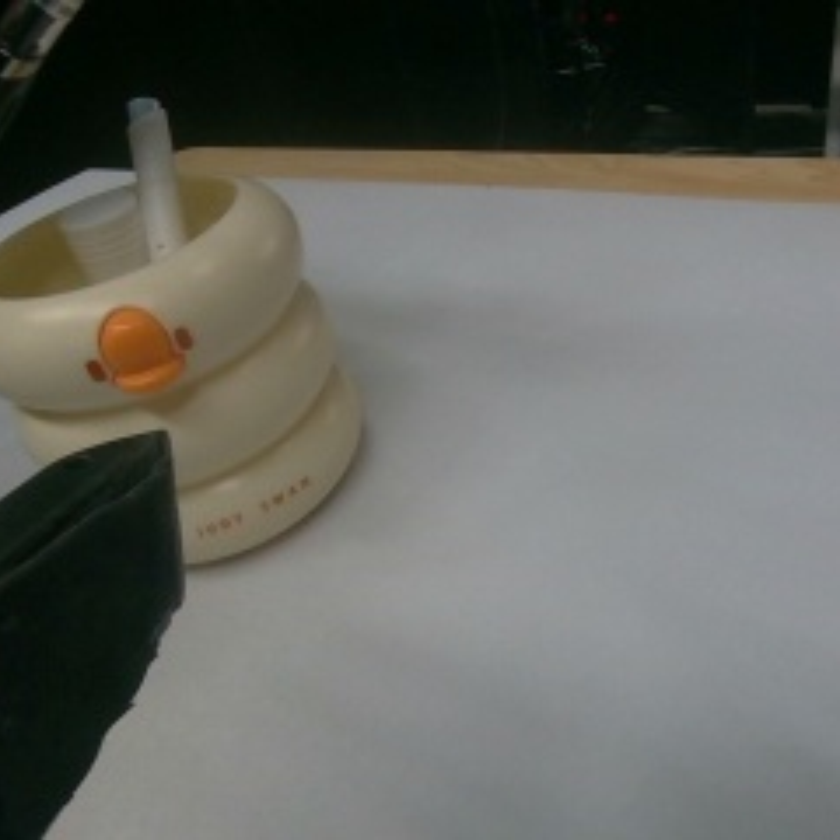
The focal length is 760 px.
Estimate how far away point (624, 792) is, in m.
0.17
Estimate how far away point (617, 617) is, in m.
0.20
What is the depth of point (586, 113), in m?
1.85
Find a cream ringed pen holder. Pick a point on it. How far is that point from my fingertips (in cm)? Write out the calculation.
Where the fingertips would meet: pixel (531, 463), depth ≈ 11.2 cm
Cream ringed pen holder: pixel (180, 348), depth ≈ 19.5 cm
Forward = object depth - fingertip depth = 19.5 - 11.2 = 8.3 cm
Right of the fingertips ≈ -8.4 cm
Down from the fingertips ≈ -2.5 cm
Distance = √(forward² + right² + down²) = √(8.3² + (-8.4)² + (-2.5)²) = 12.1 cm
